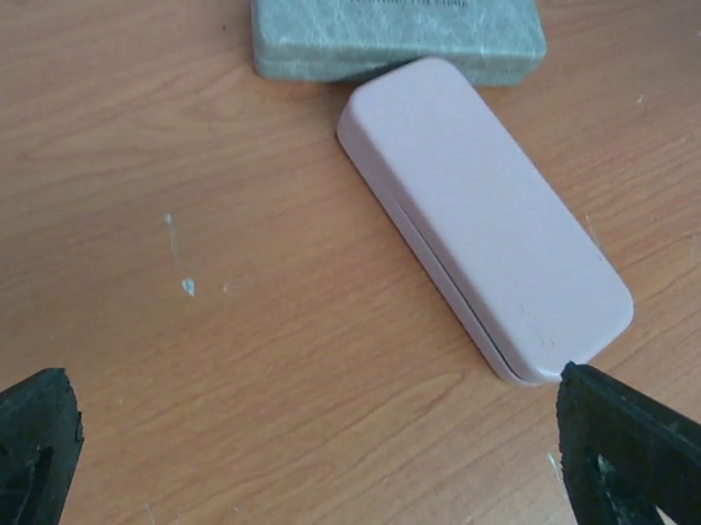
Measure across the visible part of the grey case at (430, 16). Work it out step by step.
True span ≈ 16.1 cm
Opposite edges: (251, 11), (538, 19)
Span in the image = √((538 - 251)² + (19 - 11)²) = 287 px
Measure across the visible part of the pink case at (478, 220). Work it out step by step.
True span ≈ 7.4 cm
Opposite edges: (421, 261), (542, 176)
Span in the image = √((542 - 421)² + (261 - 176)²) = 148 px
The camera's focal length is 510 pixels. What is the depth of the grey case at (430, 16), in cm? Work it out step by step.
Depth = focal length · true span / span in the image = 510 · 16.1 / 287 = 28.6 cm
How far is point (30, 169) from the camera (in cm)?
24.1
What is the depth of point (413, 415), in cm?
22.9
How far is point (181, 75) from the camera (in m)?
0.274
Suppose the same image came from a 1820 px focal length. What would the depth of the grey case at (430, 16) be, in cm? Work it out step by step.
Depth = focal length · true span / span in the image = 1820 · 16.1 / 287 = 102.1 cm
